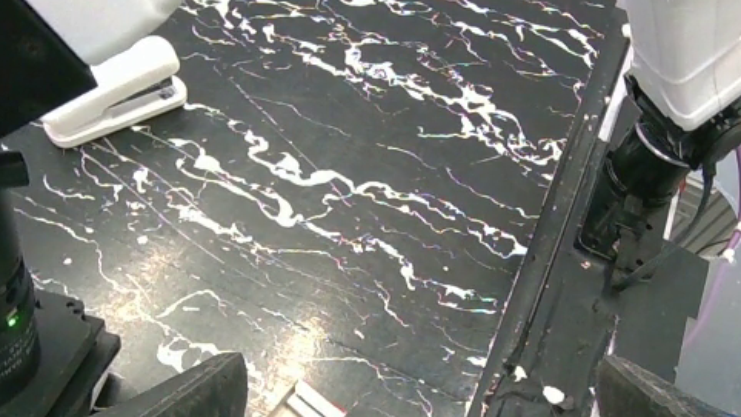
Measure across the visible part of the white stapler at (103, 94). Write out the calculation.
Actual size ≈ 10.3 cm
Opposite edges: (40, 119), (179, 65)
Apparent size = √((179 - 40)² + (119 - 65)²) = 149 px
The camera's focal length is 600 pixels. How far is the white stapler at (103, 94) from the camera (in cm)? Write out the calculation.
Distance = focal length × actual size / apparent size = 600 × 10.3 / 149 = 41.5 cm
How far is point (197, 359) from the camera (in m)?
0.391
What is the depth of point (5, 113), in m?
0.141
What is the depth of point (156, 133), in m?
0.465
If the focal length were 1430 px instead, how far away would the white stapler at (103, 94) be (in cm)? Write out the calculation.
Distance = focal length × actual size / apparent size = 1430 × 10.3 / 149 = 98.9 cm
